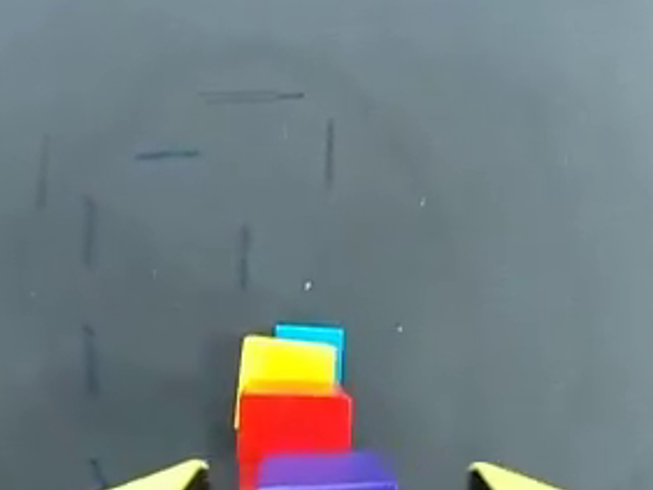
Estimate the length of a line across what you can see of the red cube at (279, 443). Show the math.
Physical size ≈ 3.3 cm
Edge pixels: (237, 445), (349, 442)
Apparent size = √((349 - 237)² + (445 - 442)²) = 112 px
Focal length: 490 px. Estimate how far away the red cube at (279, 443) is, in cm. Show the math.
Depth = focal length · physical size / apparent size = 490 · 3.3 / 112 = 14.4 cm
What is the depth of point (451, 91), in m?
0.270
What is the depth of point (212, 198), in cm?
24.5
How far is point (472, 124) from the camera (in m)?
0.270
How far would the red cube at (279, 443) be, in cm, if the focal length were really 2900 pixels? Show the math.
Depth = focal length · physical size / apparent size = 2900 · 3.3 / 112 = 85.4 cm
